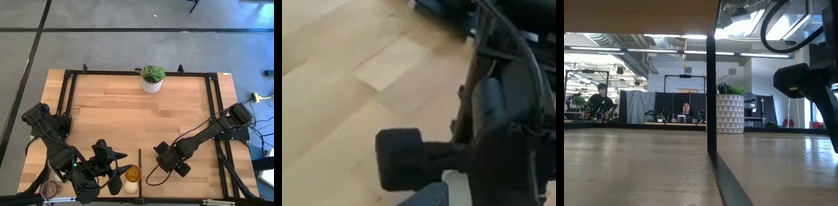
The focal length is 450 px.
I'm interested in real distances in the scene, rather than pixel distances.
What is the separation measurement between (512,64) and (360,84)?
29.9cm

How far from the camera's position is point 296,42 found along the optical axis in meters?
0.60

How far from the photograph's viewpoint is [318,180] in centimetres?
48.0

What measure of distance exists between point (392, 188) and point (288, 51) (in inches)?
10.66

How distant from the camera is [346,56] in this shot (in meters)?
0.61

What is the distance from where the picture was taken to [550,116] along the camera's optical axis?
276mm

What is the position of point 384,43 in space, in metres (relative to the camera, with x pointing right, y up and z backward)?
(-0.045, 0.081, -0.641)

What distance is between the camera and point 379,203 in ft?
1.56

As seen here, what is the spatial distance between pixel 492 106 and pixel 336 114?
0.28 metres

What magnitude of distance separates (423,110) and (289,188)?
0.614 feet

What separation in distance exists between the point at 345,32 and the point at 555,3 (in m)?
0.38

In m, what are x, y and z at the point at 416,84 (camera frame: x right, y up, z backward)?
(-0.001, 0.024, -0.602)

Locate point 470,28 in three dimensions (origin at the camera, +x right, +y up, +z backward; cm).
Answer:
(7.9, 11.2, -68.1)

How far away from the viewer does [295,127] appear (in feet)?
1.70

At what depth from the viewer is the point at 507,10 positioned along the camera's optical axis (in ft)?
1.02

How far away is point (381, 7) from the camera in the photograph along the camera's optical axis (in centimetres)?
69.4

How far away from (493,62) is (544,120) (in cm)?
6.6

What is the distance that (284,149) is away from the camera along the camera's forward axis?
0.50 metres
